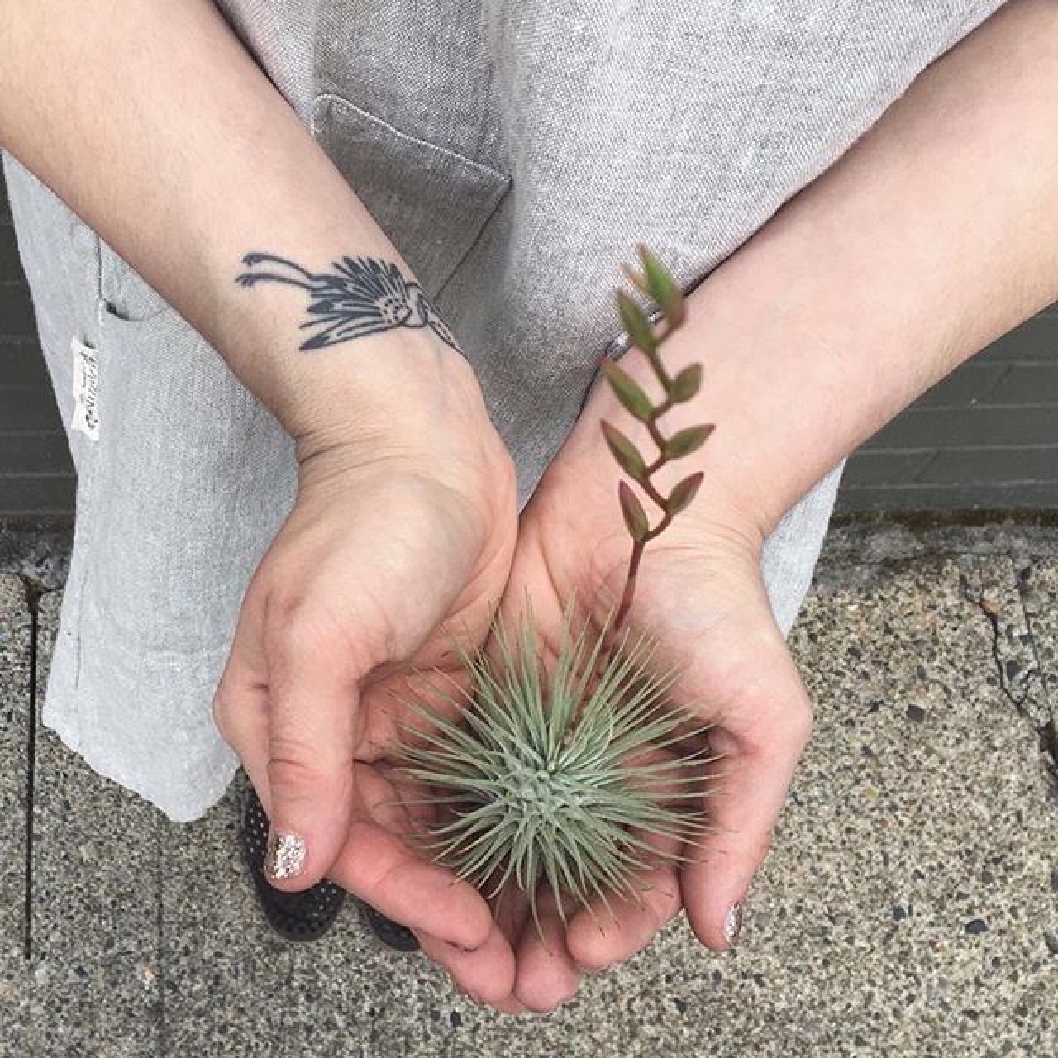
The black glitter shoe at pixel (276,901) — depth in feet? 5.0 feet
